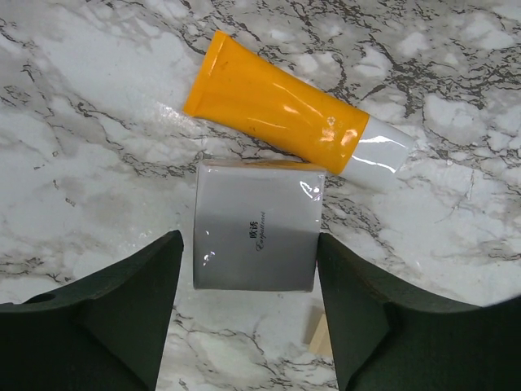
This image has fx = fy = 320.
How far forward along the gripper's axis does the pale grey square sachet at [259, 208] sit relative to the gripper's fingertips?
0.5 cm
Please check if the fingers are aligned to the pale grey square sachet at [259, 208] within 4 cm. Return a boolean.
true
